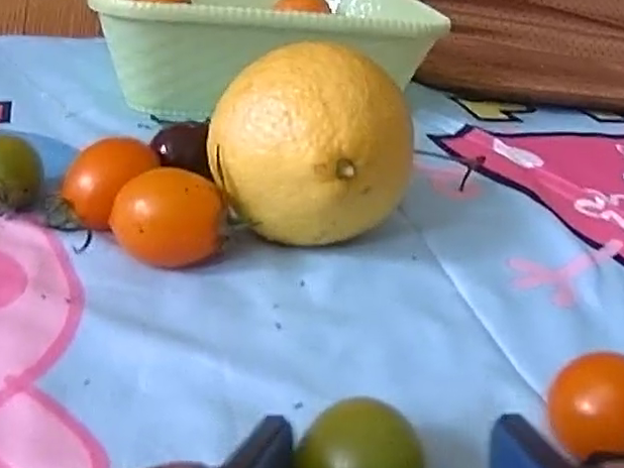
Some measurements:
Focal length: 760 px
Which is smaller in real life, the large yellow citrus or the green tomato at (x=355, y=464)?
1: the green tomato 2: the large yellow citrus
1
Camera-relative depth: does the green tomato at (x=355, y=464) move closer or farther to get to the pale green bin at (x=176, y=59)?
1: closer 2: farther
2
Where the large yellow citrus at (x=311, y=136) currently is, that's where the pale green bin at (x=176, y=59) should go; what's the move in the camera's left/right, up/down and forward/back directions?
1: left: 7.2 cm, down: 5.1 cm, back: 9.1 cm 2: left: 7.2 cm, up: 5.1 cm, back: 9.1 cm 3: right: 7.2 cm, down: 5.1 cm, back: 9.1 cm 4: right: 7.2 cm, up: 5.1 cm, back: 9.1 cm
3
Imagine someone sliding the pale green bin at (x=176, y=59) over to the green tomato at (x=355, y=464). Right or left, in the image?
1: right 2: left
1
